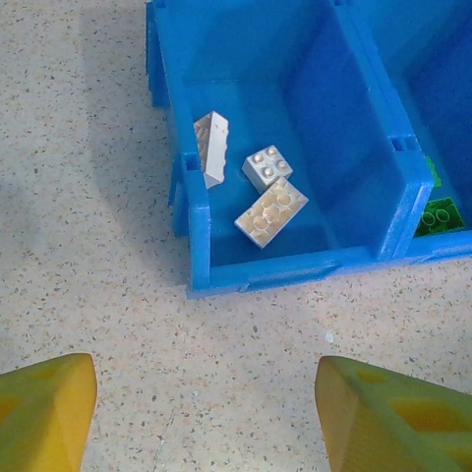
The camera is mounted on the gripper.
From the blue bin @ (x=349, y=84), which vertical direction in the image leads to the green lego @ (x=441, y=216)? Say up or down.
down
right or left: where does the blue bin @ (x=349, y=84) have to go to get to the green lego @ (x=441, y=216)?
right
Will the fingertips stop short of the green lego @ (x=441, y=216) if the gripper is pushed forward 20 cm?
yes
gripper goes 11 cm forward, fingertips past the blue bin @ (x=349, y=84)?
no
